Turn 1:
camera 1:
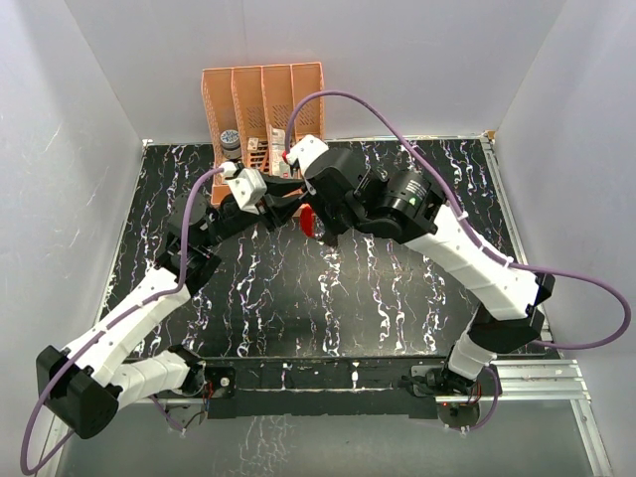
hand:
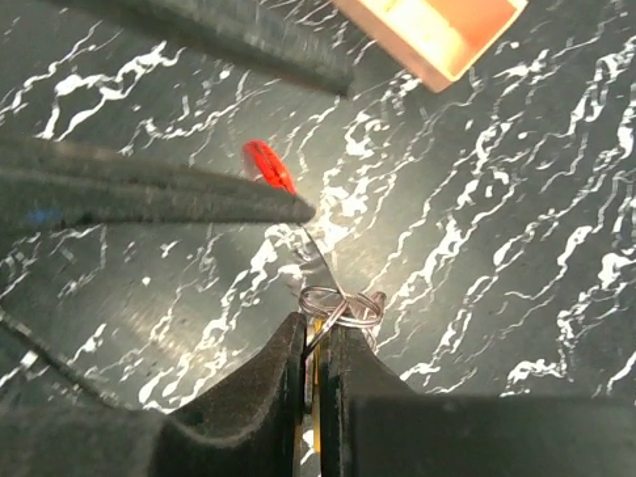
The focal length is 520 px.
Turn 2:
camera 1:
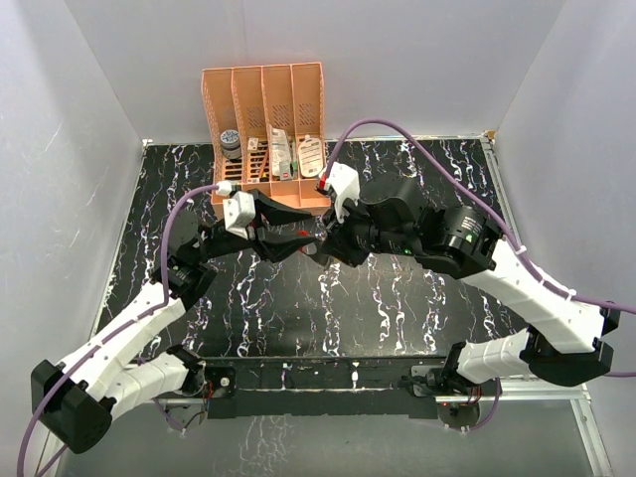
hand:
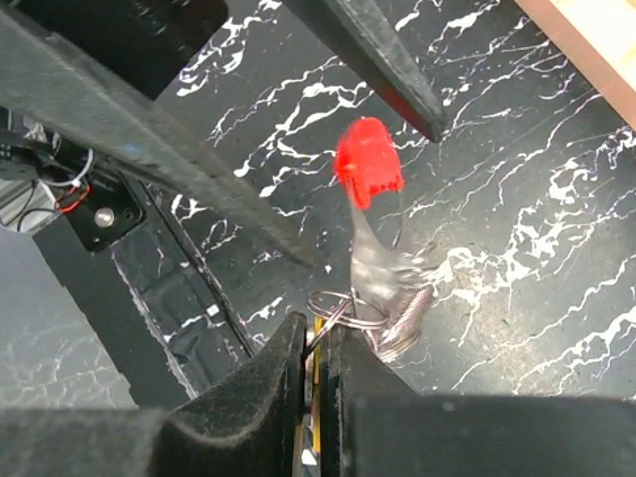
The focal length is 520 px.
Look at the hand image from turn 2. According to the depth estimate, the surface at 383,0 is 52.3 cm from the camera.
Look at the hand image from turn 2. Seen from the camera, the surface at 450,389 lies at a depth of 45.8 cm.
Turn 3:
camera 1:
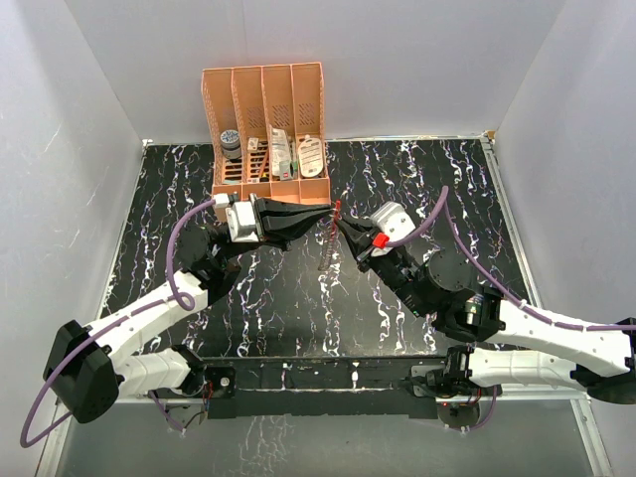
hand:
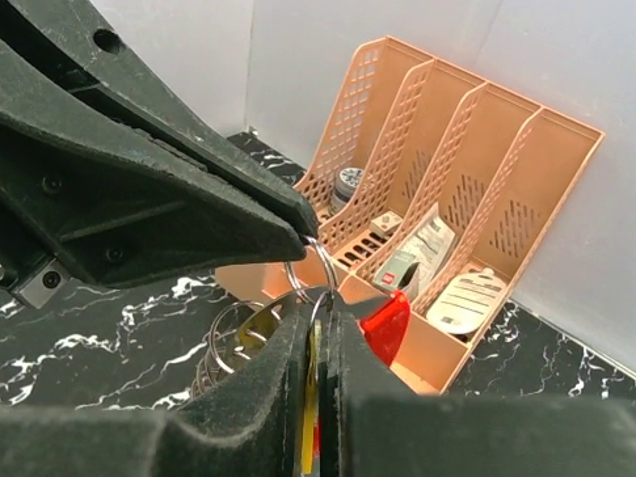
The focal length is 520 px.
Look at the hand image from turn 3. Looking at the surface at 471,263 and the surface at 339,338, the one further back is the surface at 471,263.
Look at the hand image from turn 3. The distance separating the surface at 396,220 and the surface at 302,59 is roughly 31.9 cm.
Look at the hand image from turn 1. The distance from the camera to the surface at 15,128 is 44.8 cm.
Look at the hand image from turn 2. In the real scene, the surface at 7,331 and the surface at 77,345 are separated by 7.8 cm, point to point.
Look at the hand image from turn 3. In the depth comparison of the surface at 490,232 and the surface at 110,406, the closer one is the surface at 110,406.
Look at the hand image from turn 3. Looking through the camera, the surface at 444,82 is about 70.2 cm away.
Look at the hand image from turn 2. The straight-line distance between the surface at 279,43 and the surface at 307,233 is 19.7 cm.
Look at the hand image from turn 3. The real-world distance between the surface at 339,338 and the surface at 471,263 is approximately 71.2 cm.
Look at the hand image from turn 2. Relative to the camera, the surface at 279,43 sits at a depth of 53.3 cm.
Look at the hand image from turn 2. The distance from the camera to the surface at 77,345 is 51.8 cm.
